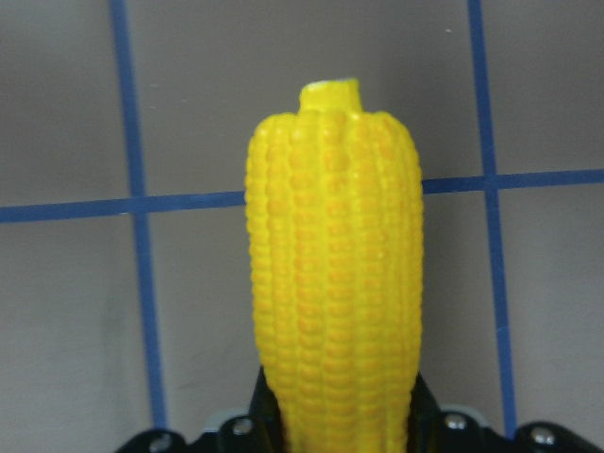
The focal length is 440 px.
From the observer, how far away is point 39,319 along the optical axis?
0.306 meters

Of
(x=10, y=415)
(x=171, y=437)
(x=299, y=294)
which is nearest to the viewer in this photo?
(x=171, y=437)

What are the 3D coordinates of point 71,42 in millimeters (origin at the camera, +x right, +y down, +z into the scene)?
(-161, -128, 302)

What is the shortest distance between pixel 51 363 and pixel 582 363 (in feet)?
1.327

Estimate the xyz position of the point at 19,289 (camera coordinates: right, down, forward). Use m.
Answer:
(-0.198, 0.043, 0.305)

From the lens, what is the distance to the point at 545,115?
338 mm

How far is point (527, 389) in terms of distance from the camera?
34.6 cm

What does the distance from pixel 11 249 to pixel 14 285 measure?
2.5 cm

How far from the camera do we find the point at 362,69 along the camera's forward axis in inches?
12.64

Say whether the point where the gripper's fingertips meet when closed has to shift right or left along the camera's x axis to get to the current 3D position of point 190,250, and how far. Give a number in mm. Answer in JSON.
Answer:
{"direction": "left", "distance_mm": 94}

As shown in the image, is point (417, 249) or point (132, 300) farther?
point (132, 300)

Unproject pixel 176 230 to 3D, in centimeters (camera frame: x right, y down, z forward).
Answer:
(-9.1, 0.2, 31.6)

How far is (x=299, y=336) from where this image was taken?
0.434 feet

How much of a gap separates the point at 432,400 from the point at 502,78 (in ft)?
0.940

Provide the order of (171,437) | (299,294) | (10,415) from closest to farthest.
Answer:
(171,437), (299,294), (10,415)

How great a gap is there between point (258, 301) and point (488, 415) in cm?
28.6

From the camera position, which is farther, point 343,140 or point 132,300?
point 132,300

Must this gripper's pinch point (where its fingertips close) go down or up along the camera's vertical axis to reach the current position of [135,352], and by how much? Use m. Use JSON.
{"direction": "down", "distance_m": 0.032}

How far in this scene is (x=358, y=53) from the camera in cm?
32.0

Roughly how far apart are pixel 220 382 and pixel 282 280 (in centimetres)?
22.0

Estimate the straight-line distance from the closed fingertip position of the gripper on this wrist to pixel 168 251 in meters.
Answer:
0.194

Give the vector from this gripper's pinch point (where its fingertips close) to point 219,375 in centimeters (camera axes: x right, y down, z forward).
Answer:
(-7.4, 5.1, 16.2)

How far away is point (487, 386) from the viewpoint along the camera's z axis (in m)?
0.343

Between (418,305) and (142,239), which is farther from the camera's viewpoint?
(142,239)

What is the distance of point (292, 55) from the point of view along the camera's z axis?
12.44 inches

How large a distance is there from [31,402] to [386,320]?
29.5 cm

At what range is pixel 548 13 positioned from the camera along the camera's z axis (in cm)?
33.5
